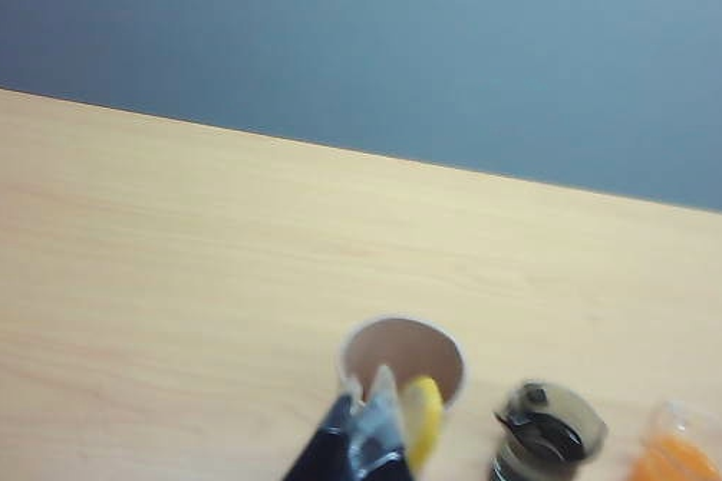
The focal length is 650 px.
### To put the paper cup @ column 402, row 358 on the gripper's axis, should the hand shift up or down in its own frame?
Move the gripper down.

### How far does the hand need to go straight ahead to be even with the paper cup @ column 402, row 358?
The paper cup @ column 402, row 358: 0.222 m.

